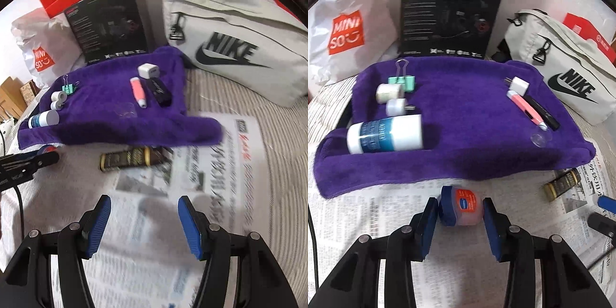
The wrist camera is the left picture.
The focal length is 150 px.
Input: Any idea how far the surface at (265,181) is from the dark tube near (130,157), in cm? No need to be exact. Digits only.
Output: 16
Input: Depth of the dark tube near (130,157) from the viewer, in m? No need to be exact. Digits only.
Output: 0.17
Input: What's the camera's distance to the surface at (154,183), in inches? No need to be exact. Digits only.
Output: 6
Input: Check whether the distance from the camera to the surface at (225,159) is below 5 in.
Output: No
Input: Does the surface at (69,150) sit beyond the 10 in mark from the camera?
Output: No
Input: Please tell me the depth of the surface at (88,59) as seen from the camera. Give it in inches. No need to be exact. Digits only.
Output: 15
